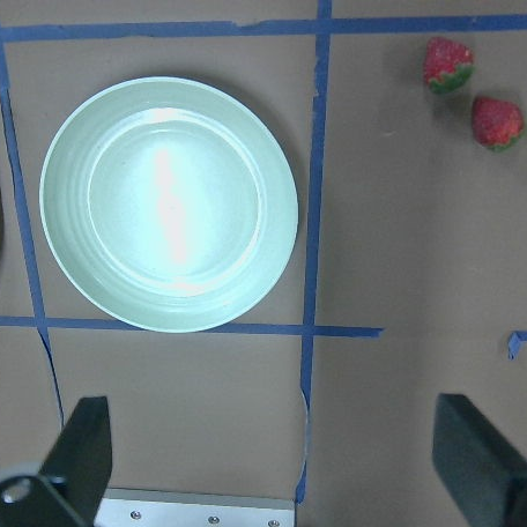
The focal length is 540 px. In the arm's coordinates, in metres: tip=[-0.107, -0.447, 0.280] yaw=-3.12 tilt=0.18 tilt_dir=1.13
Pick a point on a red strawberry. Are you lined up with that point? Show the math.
Red strawberry: at (450, 60)
Spot straight below the gripper: (282, 200)
Error right in the picture ≈ 0.107 m
Error up in the picture ≈ 0.095 m
Picture right, in the arm's axes = (cos(yaw), sin(yaw)) = (cos(-3.12), sin(-3.12)) = (-1.000, -0.022)
Picture up, in the arm's axes = (-sin(yaw), cos(yaw)) = (0.022, -1.000)
Move = error right · picture right + error up · picture up = 0.107 · (-1.000, -0.022) + 0.095 · (0.022, -1.000) = (-0.105, -0.097) m
Goal = tip + move = (-0.107, -0.447) + (-0.105, -0.097) = (-0.212, -0.544) m
Distance to move = √((-0.105)² + (-0.097)²) = 0.143 m
Lined up (within 0.02 m)? 0.143 ≥ 0.02, so no
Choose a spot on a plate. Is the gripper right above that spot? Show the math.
Plate: at (170, 199)
Spot straight below the gripper: (282, 200)
Error right in the picture ≈ -0.087 m
Error up in the picture ≈ 0.000 m
Picture right, in the arm's axes = (cos(yaw), sin(yaw)) = (cos(-3.12), sin(-3.12)) = (-1.000, -0.022)
Picture up, in the arm's axes = (-sin(yaw), cos(yaw)) = (0.022, -1.000)
Move = error right · picture right + error up · picture up = -0.087 · (-1.000, -0.022) + 0.000 · (0.022, -1.000) = (0.087, 0.002) m
Goal = tip + move = (-0.107, -0.447) + (0.087, 0.002) = (-0.020, -0.445) m
Distance to move = √(0.087² + 0.002²) = 0.087 m
Lined up (within 0.02 m)? 0.087 ≥ 0.02, so no
